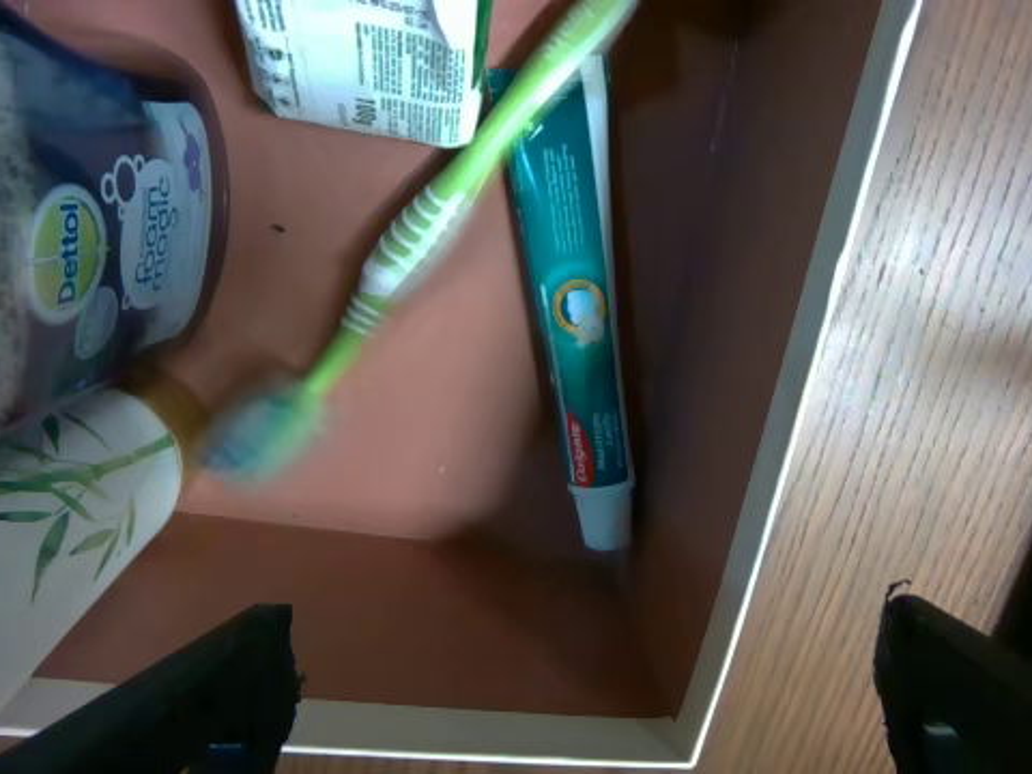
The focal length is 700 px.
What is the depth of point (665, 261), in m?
0.218
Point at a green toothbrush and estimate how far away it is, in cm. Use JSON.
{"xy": [263, 437], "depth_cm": 20.4}
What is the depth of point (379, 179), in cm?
20.2
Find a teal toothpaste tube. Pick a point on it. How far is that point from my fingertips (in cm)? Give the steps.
Where the fingertips would meet: pixel (566, 635), depth ≈ 9.5 cm
Teal toothpaste tube: pixel (560, 160), depth ≈ 19.6 cm
Ahead = object depth − fingertip depth = 19.6 − 9.5 = 10.1 cm
Right of the fingertips ≈ -0.3 cm
Down from the fingertips ≈ -9.8 cm
Distance = √(ahead² + right² + down²) = √(10.1² + (-0.3)² + (-9.8)²) = 14.1 cm
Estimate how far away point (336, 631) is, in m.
0.179
